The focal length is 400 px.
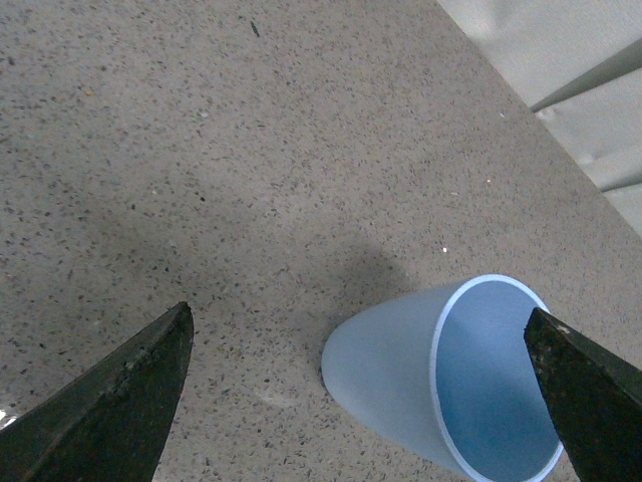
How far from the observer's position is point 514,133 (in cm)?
37.4

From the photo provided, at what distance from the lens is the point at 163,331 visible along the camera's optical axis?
0.085 m

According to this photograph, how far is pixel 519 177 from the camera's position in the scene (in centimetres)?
36.1

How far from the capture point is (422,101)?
0.321 meters

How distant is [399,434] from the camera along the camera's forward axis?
0.506ft

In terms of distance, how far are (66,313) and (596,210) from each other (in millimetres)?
474

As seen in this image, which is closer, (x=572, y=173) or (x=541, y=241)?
(x=541, y=241)

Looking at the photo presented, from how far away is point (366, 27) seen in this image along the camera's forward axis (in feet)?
1.017

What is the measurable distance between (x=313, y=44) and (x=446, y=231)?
0.541 ft

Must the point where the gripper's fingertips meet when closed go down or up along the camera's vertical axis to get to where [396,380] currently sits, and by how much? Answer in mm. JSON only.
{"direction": "down", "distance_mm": 31}

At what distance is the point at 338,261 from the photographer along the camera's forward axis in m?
0.247

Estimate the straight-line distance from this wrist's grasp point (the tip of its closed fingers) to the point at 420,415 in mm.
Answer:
56

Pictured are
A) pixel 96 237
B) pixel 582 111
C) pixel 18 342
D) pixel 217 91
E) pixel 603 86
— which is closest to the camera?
pixel 18 342

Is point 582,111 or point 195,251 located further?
point 582,111

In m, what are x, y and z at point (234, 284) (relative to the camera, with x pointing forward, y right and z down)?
(0.212, -0.045, 0.020)

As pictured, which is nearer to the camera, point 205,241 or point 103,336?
point 103,336

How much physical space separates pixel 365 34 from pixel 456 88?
96 mm

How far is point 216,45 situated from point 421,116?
163 millimetres

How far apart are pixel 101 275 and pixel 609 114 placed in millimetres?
428

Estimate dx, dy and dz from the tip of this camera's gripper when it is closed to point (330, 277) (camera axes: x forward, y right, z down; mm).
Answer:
(140, -4, 0)

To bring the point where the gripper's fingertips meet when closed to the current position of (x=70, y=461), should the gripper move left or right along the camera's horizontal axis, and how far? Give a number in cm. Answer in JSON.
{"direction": "left", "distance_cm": 4.7}

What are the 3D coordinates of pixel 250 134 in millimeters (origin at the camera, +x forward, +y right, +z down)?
(238, -42, -67)

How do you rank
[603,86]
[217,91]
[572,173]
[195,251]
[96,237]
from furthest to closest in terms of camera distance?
[572,173] > [603,86] > [217,91] > [195,251] > [96,237]

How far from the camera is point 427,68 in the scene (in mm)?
334

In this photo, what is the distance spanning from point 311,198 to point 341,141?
0.051 meters

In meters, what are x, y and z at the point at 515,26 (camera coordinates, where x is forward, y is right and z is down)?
(0.347, 0.171, -0.193)

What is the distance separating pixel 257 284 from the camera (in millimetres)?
218
